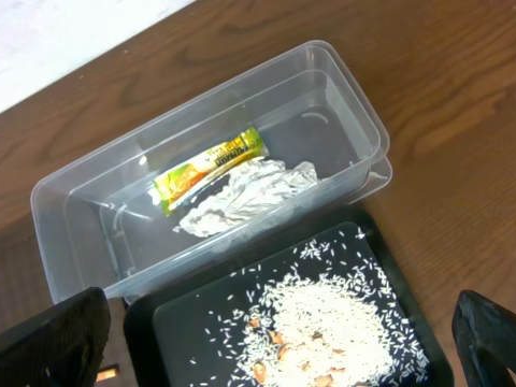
Please tell me how far I should go up or down in the end effector's frame to center on the black tray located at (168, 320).
21.2 cm down.
From the fingertips, how far forward (along the gripper axis) is the black tray?
21.1 cm.
Horizontal alignment with the black tray requires moving which way, left or right?
Left.
